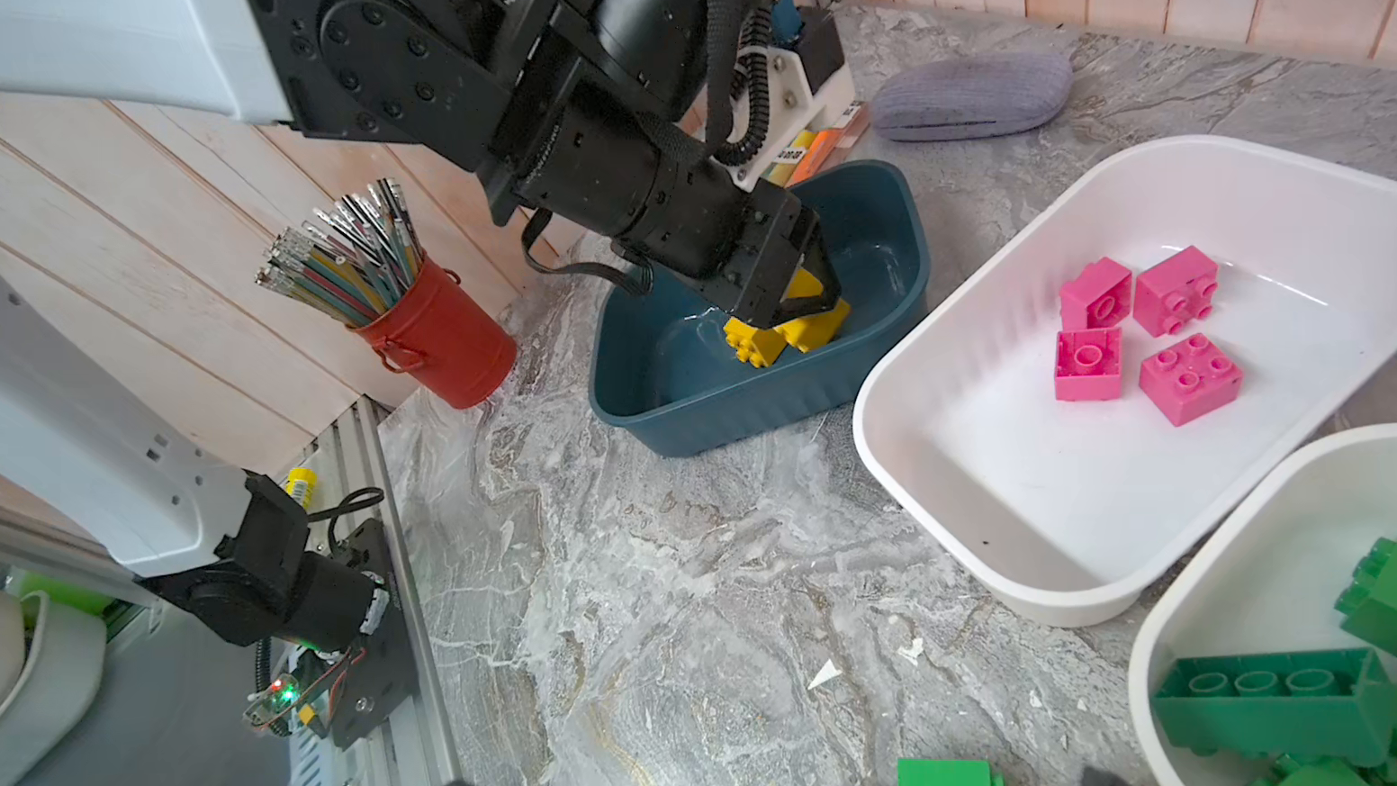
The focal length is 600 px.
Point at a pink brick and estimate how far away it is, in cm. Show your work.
Pixel: (1091, 352)
Edge pixels: (1088, 329), (1088, 400)
Apparent size = 400 − 329 = 71 px
Real size ≈ 3.9 cm
Depth = focal length × real size / apparent size = 600 × 3.9 / 71 = 33.0 cm
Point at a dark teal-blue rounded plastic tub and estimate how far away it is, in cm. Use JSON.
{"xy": [713, 397], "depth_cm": 37.0}
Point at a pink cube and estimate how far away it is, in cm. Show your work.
Pixel: (1193, 378)
Edge pixels: (1173, 344), (1207, 412)
Apparent size = √((1207 − 1173)² + (412 − 344)²) = 76 px
Real size ≈ 3.6 cm
Depth = focal length × real size / apparent size = 600 × 3.6 / 76 = 28.4 cm
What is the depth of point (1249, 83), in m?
0.401
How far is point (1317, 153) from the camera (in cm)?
35.6
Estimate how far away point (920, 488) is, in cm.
34.2
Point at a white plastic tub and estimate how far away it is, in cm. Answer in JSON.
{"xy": [1067, 498], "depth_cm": 31.5}
